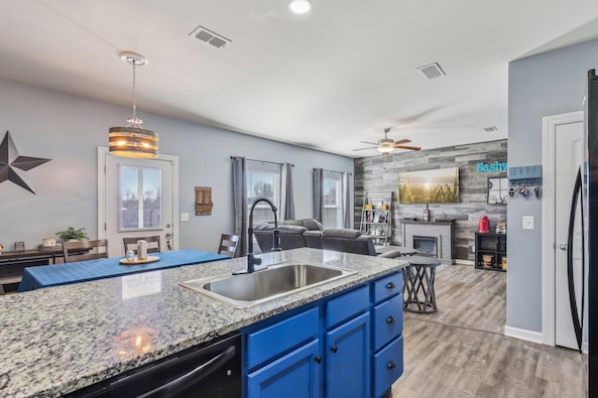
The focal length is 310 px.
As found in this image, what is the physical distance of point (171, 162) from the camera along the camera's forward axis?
4936 millimetres

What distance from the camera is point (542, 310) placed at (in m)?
2.87

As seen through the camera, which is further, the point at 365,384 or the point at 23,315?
the point at 365,384

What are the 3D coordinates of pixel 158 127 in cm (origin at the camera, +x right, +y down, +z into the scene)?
(-213, -109, 483)

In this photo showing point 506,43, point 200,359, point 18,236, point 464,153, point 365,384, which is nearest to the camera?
point 200,359

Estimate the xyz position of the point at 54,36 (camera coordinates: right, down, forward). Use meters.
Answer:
(-1.99, -1.33, 2.61)

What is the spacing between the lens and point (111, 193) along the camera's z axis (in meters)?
4.34

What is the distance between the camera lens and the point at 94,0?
2.15 metres

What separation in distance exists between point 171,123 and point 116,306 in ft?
13.7

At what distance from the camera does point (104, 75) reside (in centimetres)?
336

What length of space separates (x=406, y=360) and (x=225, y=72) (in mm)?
3247

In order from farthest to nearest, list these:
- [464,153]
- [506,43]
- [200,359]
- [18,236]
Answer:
[464,153] > [18,236] > [506,43] > [200,359]

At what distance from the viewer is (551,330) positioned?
9.27 ft

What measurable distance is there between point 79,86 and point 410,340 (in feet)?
15.0

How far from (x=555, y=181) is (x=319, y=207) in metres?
5.21

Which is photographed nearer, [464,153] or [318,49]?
[318,49]

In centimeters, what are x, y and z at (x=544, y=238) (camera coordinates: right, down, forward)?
(225, 36, 284)

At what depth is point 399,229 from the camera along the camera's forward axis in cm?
814

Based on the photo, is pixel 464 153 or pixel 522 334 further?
pixel 464 153

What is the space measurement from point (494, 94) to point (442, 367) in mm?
3304

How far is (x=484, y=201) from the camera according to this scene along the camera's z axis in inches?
266

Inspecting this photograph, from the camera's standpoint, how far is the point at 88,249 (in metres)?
3.48

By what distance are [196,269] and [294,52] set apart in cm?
208
